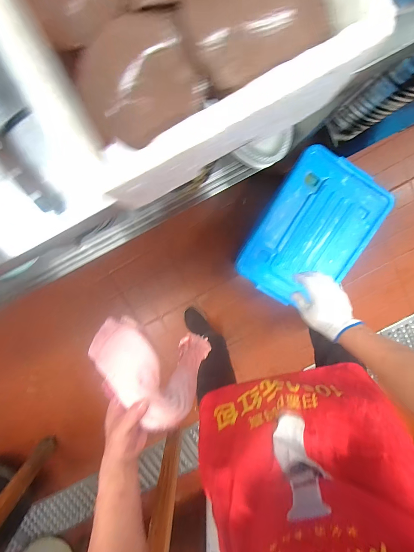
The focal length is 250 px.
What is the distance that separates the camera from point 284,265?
0.85 meters

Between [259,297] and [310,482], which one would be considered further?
[259,297]

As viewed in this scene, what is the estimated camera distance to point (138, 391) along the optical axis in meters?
0.40

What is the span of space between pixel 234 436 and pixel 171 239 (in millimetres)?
820

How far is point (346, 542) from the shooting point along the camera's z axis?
0.27 metres

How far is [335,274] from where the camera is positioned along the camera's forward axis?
854 mm

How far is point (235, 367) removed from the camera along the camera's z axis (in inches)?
49.32

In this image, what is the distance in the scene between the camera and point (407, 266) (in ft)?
3.85

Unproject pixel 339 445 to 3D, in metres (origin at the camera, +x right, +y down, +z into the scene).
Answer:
(0.257, 0.330, 0.483)

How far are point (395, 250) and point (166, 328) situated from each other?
1126mm

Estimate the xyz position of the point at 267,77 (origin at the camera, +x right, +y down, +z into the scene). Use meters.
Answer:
(0.051, -0.166, 0.208)

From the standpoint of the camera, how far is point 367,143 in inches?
30.62

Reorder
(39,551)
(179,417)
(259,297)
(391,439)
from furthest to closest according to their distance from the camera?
(39,551), (259,297), (391,439), (179,417)

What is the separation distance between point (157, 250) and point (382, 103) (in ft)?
3.08

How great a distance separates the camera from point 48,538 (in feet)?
4.72

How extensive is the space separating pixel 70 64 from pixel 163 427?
0.51m

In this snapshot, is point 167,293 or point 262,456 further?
point 167,293

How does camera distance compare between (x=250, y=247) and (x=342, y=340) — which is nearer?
(x=342, y=340)

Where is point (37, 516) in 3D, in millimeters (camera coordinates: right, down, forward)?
(-975, 1382, 1430)

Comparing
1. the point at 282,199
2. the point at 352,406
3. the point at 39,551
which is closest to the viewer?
the point at 352,406

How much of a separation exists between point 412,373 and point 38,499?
2.01 m

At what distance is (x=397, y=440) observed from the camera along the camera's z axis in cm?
48.3

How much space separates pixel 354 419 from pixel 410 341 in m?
1.00
